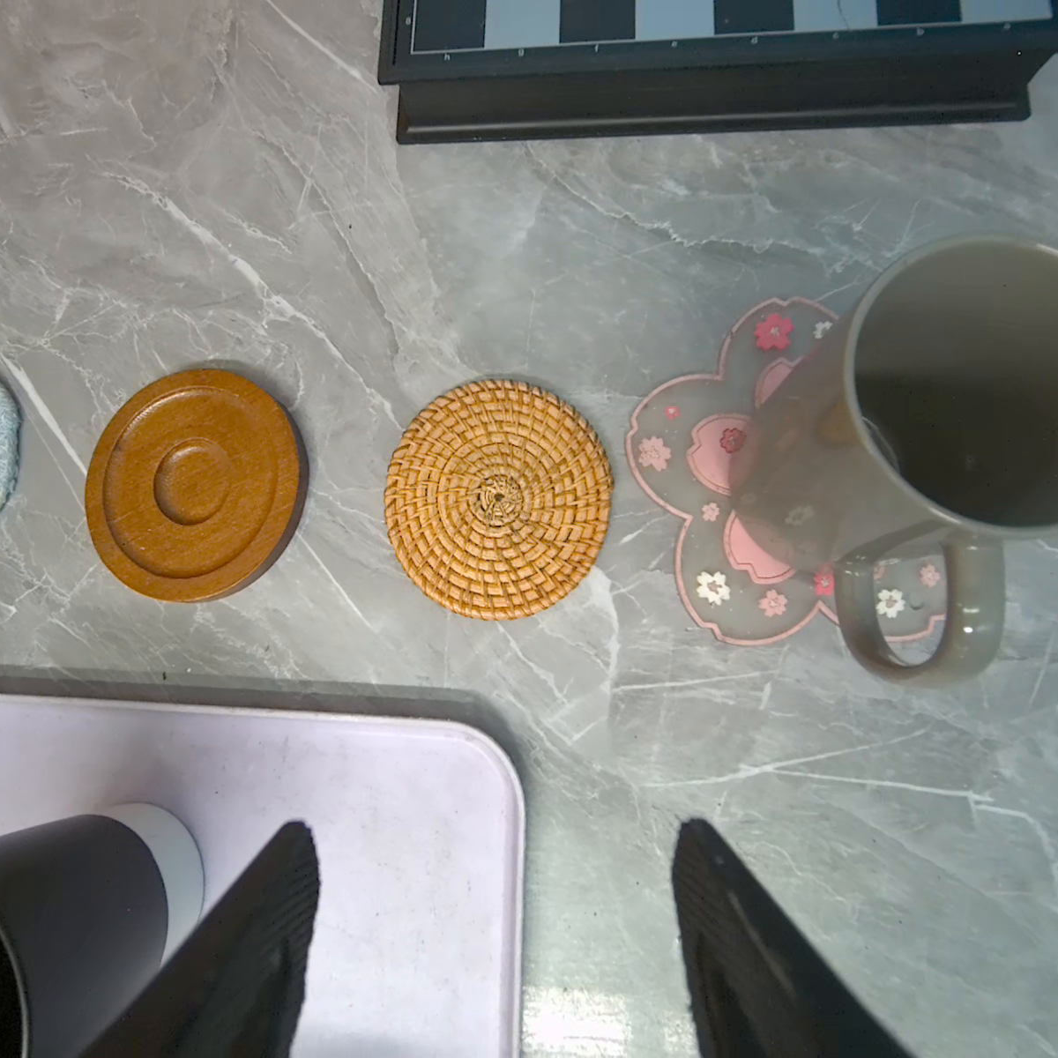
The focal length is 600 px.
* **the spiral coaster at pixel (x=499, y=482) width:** 10.5 cm
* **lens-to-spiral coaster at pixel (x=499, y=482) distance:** 28.0 cm
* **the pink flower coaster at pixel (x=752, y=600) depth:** 26.3 cm
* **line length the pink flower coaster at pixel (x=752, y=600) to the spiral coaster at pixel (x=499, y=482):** 12.4 cm
